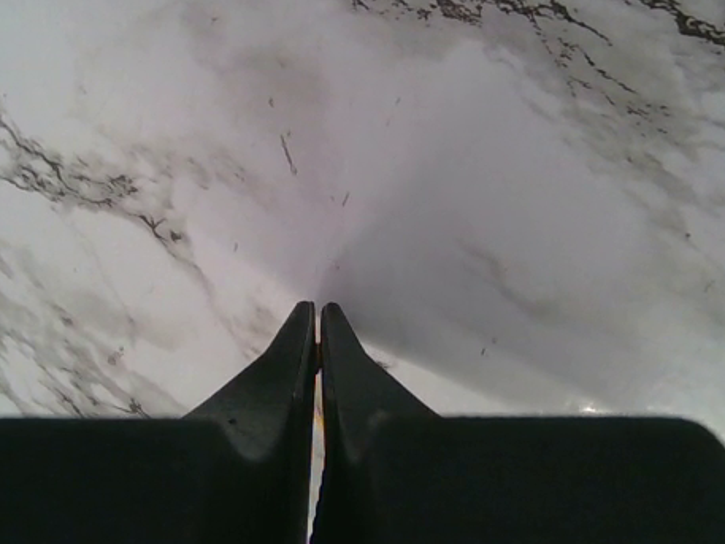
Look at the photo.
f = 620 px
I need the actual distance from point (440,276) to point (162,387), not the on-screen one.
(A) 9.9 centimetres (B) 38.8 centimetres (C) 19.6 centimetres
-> (A)
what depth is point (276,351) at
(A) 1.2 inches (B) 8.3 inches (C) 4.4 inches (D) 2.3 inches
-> (C)
